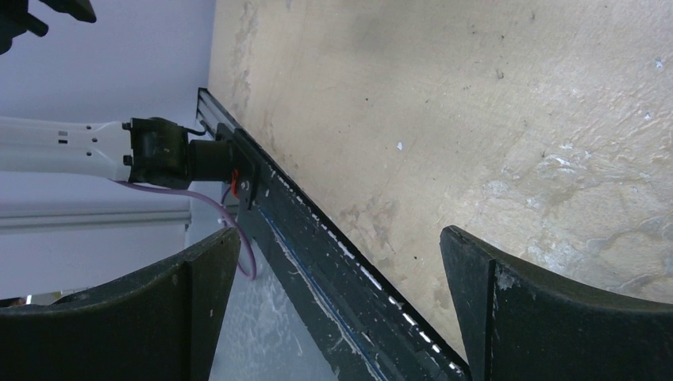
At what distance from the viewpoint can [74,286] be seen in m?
0.781

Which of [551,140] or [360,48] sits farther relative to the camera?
[360,48]

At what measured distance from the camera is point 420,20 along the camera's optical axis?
0.754 feet

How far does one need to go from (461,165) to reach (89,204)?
80.2 cm

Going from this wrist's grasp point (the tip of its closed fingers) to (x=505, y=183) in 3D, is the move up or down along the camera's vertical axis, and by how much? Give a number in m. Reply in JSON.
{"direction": "up", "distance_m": 0.022}

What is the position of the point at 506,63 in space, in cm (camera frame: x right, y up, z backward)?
(8.7, 7.0, -18.0)

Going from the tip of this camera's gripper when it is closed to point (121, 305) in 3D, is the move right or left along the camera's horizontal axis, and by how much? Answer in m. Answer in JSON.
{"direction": "left", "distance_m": 0.045}

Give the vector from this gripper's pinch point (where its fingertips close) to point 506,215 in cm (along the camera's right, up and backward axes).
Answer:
(8.9, 0.5, -3.3)

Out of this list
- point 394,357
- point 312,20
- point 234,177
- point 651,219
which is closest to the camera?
point 651,219

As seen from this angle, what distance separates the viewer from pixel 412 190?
0.240 meters

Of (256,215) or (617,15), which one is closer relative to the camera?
(617,15)

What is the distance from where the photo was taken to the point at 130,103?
682 mm

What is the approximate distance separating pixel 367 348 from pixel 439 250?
4.52 inches

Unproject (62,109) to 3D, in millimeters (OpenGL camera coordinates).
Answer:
(-522, 159, -629)

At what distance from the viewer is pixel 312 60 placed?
349 millimetres

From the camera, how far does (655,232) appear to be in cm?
13.2

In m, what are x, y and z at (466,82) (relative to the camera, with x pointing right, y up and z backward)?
(0.073, 0.066, -0.202)

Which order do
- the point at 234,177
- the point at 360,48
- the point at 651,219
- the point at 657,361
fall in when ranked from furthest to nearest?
the point at 234,177 → the point at 360,48 → the point at 651,219 → the point at 657,361

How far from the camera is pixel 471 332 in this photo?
0.377ft

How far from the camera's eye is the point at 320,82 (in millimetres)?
338

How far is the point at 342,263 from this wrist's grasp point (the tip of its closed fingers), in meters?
0.164

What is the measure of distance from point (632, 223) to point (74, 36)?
0.794 metres

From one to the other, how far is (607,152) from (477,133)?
0.214 ft

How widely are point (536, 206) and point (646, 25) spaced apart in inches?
3.34

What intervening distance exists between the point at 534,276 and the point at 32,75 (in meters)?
0.801

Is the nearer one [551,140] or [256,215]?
[551,140]

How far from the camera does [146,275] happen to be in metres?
0.092
